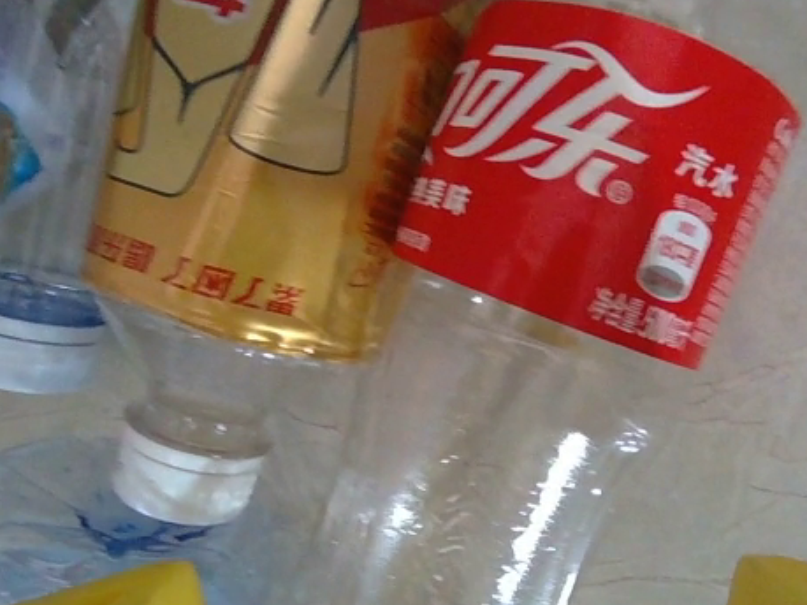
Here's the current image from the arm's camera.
1. A bar sliding in from the left side of the image would reach which one last, the gold-and-red-labelled bottle at (250, 122) or the red label at (602, 211)?
the red label
2. If sunlight bounced off a mirror at the gold-and-red-labelled bottle at (250, 122) and landed on the red label at (602, 211), which way in the frame would the reflected light travel, left or right?
right
